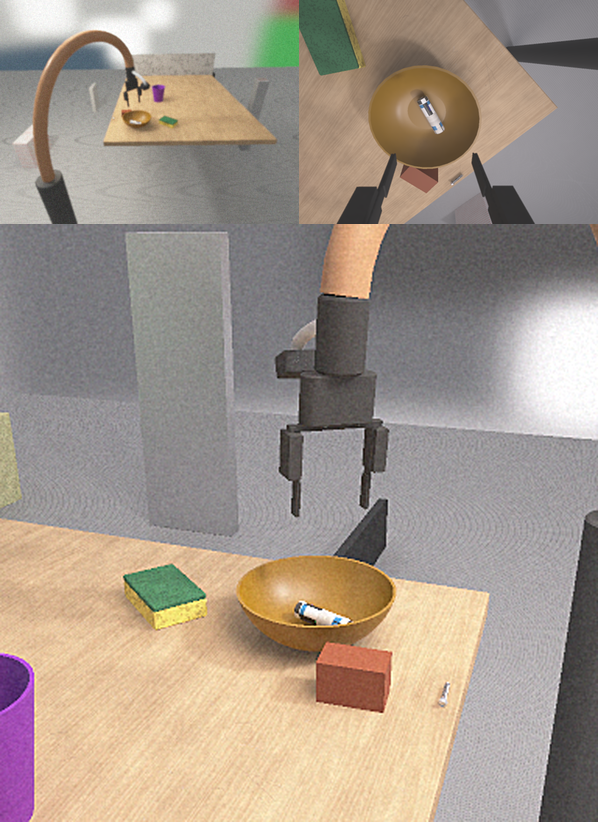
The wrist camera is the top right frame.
The depth of the block at pixel x=420, y=177 is 260mm.
The bowl at pixel x=410, y=124 is at a depth of 260mm.
From the viewpoint of this photo, the bolt at pixel x=456, y=179 is 310mm away.
Between the point at x=459, y=178 and the battery at pixel x=431, y=114, the more distant from the lens is the point at x=459, y=178.
The range from the camera to the point at x=389, y=13 is 201mm.
